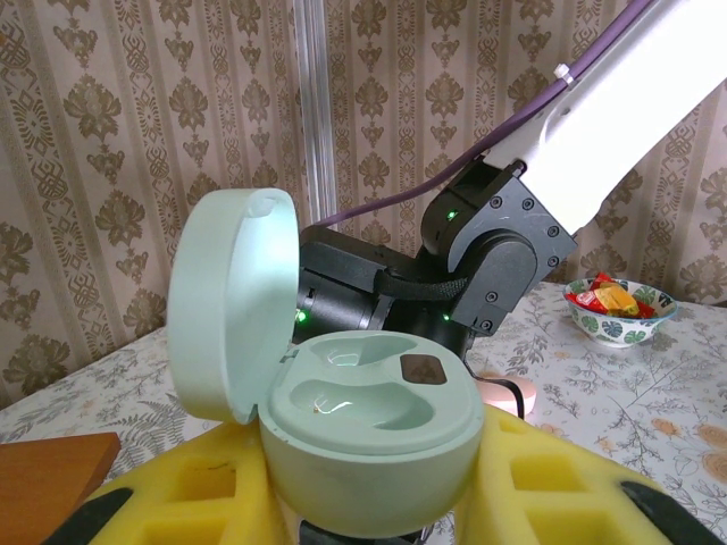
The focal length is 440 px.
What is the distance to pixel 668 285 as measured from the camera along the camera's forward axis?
0.688 metres

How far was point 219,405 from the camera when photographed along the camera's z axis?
6.5cm

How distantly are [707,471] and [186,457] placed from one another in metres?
0.436

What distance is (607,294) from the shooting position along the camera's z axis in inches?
20.81

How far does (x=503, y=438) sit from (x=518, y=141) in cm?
20.8

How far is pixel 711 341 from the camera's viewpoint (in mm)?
536

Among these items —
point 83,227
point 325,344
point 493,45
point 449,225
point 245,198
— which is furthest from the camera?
point 493,45

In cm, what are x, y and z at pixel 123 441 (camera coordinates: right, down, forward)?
(-22.9, 15.8, 41.1)

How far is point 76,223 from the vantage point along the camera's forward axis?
0.523 metres

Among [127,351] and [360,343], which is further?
[127,351]

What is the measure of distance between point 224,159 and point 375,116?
29.5 centimetres

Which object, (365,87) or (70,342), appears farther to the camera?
(365,87)

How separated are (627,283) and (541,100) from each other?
41.8 centimetres

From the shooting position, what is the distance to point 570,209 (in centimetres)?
23.5

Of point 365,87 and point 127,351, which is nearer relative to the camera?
point 127,351

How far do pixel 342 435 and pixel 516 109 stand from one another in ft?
2.456

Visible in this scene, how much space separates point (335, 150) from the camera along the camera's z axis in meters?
0.895

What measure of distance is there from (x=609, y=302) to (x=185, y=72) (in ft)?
2.106

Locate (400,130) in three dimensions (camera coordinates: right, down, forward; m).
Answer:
(0.061, -0.264, 0.816)

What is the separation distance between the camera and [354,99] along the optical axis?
2.749ft

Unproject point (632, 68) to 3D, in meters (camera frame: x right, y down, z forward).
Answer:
(0.130, -0.100, 0.215)

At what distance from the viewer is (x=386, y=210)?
0.886m

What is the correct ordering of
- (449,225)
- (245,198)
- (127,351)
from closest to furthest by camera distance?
(245,198), (449,225), (127,351)
